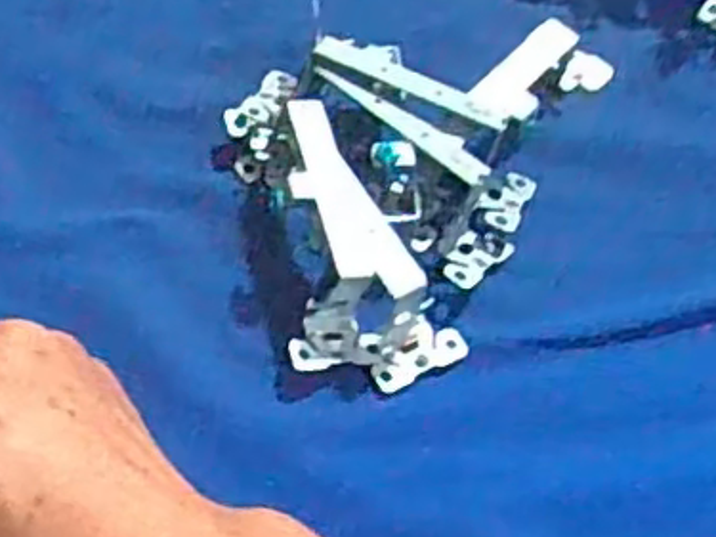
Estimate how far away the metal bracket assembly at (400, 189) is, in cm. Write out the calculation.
Edges: (258, 85), (607, 85)
Physical size ~ 11.9 cm
Size in pixels = 607 - 258 = 349 px
Focal length ~ 1110 px
Depth = focal length * physical size / size in pixels = 1110 * 11.9 / 349 = 37.8 cm
